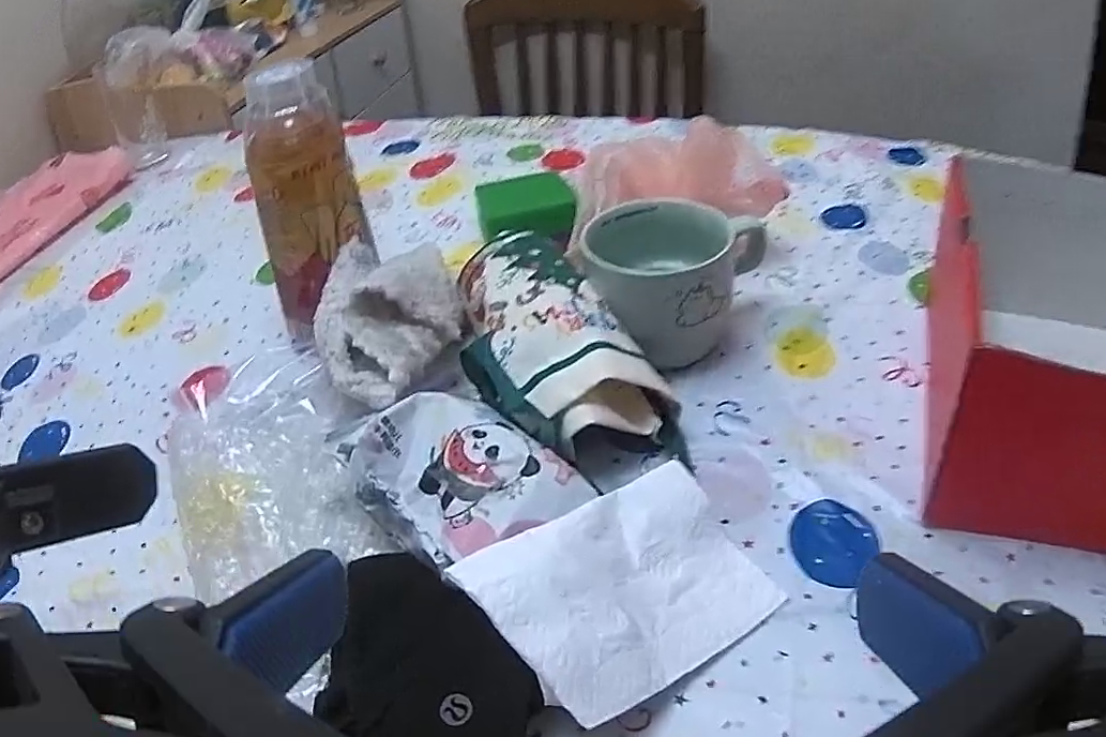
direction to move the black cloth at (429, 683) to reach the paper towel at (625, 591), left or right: right
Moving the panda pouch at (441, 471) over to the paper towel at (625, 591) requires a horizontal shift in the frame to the right.
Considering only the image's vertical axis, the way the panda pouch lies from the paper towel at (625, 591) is up.
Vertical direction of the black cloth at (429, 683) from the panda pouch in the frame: down
